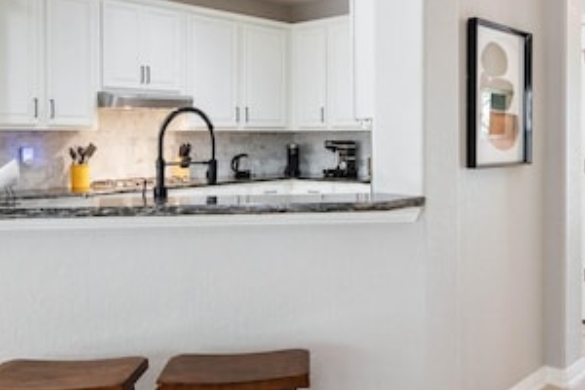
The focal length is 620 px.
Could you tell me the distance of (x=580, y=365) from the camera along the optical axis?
3.22 meters

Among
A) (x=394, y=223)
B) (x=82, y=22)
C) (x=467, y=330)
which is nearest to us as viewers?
(x=394, y=223)

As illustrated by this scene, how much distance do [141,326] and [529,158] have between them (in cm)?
186

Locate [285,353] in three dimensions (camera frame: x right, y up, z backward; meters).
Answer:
(-0.01, -0.50, -2.06)

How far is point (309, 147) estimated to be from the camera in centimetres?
665

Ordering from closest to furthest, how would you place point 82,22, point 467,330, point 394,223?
point 394,223 → point 467,330 → point 82,22

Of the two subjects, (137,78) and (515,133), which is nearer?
(515,133)

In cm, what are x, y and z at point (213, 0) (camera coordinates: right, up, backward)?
(-74, 187, -605)

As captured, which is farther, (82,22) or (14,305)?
(82,22)

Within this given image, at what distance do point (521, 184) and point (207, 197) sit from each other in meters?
1.55

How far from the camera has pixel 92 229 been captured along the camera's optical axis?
2149 millimetres

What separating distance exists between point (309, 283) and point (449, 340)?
0.60 meters

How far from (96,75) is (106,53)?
0.19m

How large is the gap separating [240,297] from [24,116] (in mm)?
3148

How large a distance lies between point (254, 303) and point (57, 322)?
0.62m

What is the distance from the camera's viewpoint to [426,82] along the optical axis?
7.09ft

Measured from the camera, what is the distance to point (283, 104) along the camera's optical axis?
6258 millimetres

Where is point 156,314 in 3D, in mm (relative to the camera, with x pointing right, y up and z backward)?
(-433, -389, -2201)

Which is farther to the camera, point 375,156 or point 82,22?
point 82,22

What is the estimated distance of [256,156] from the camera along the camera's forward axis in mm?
6511

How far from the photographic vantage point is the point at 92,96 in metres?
5.02

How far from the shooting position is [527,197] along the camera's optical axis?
2.97 m

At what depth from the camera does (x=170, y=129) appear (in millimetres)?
5949
